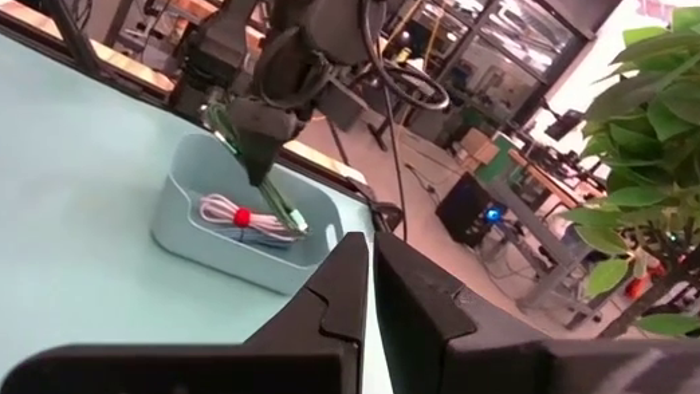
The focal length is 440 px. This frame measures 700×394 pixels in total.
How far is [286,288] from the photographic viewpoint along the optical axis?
0.460m

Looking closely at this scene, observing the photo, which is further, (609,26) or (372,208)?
(609,26)

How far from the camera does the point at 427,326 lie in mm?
69

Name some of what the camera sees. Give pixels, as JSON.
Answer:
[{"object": "green braided USB-C cable", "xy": [275, 201]}, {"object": "pale teal bin", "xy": [195, 215]}, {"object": "red tie", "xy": [242, 216]}]

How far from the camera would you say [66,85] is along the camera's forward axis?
0.534 metres

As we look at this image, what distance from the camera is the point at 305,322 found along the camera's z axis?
6.4 centimetres

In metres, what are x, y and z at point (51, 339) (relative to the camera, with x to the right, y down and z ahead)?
(-0.203, 0.097, 0.291)

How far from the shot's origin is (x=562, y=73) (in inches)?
189.31

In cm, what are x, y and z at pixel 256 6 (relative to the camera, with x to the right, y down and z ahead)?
(-12.9, -26.5, 58.8)

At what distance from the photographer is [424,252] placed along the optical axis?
2.941 meters

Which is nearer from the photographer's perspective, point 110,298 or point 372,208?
point 110,298

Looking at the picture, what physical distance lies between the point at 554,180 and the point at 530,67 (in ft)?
6.090

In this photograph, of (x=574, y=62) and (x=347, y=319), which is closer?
(x=347, y=319)

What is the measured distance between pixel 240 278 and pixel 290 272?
52mm

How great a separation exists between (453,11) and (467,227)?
95.84 inches

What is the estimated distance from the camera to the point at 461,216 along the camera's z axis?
3.536m

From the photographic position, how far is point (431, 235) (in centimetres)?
326.0

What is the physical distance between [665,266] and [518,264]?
138.56 inches
